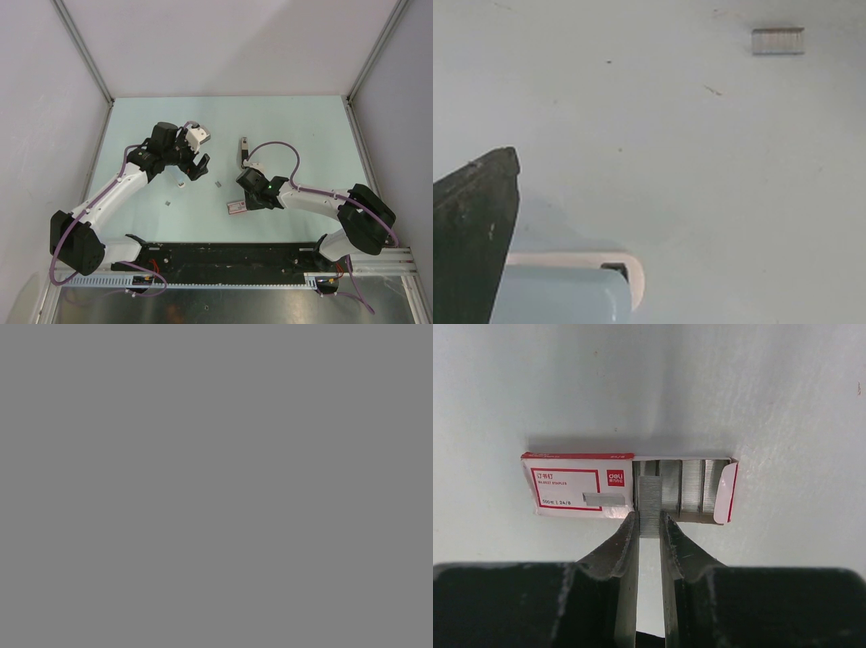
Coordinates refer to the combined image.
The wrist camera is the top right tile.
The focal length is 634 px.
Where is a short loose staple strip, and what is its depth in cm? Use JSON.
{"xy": [777, 40], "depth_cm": 32.2}
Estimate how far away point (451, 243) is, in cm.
11.2
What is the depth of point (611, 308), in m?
0.270
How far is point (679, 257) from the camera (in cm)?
31.7
